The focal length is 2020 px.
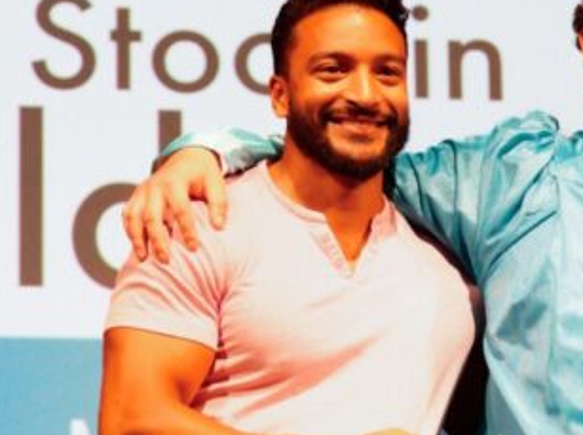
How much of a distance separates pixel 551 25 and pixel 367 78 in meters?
1.34

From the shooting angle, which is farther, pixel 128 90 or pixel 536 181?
pixel 128 90

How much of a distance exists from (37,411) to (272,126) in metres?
0.67

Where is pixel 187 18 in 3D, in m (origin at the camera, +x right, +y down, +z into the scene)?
(-0.19, -0.36, 3.66)

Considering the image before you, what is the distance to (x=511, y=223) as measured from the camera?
252 centimetres

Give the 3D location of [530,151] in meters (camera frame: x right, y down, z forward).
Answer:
(0.31, -0.09, 2.59)

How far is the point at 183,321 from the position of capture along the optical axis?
7.64ft

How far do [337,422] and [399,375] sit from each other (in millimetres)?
99

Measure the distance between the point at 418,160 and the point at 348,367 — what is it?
375mm

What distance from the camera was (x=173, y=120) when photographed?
364cm

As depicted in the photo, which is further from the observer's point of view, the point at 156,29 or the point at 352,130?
the point at 156,29

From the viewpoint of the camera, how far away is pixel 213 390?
2.37 metres

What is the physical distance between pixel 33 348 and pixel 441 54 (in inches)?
35.6

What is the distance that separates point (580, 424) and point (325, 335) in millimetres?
320

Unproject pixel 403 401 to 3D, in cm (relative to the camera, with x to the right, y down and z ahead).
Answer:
(13, 22, 237)

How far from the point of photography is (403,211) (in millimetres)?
2590

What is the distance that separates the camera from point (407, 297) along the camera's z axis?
2426 mm

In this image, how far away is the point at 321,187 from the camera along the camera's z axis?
8.05ft

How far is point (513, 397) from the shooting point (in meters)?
2.43

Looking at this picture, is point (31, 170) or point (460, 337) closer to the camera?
point (460, 337)

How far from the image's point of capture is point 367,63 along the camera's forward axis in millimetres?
2445
